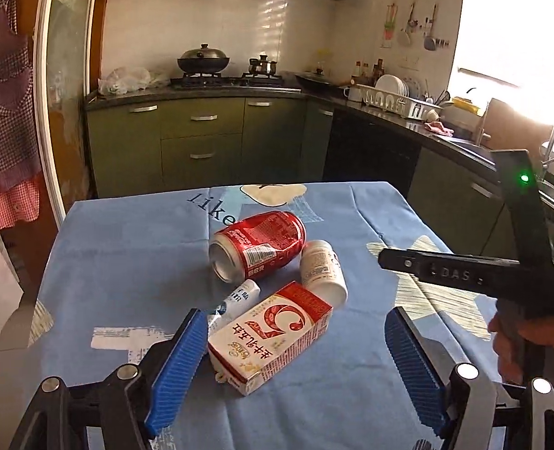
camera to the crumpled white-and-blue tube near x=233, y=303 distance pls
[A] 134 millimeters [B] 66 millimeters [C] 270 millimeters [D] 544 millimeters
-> [C]
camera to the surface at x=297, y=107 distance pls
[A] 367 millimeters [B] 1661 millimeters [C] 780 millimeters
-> [B]
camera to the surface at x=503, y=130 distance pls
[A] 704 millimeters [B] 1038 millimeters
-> [B]
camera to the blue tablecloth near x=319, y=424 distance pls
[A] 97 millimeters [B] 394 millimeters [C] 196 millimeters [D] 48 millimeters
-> [C]
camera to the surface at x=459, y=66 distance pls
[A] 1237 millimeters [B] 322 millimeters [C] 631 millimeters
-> [A]
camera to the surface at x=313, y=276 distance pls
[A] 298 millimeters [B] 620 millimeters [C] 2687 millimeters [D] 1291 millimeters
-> [A]
